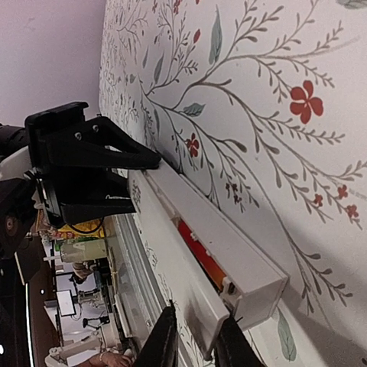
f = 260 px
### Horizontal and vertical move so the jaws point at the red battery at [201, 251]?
Right by 2 millimeters and up by 17 millimeters

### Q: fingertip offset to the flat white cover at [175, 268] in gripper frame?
Left by 8 millimeters, up by 8 millimeters and forward by 19 millimeters

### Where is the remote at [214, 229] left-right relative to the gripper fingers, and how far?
Right by 9 millimeters

